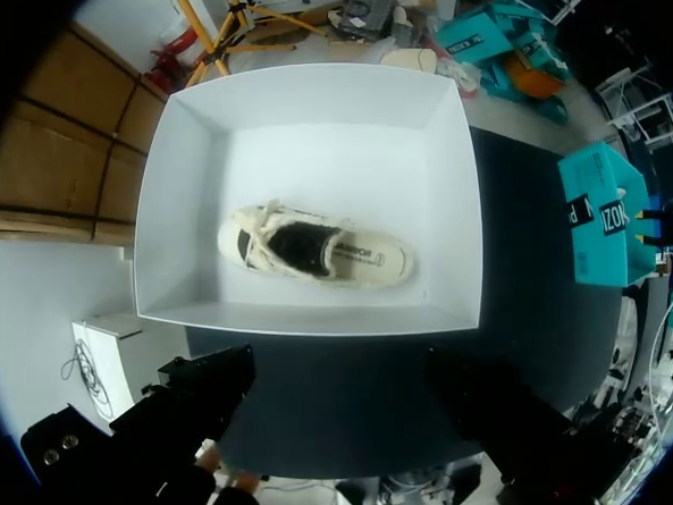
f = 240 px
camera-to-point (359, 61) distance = 41.5 in
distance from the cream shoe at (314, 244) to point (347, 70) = 8.4 in
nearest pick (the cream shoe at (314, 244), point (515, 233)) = the cream shoe at (314, 244)
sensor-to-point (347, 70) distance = 8.7 in
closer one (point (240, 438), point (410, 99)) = point (410, 99)
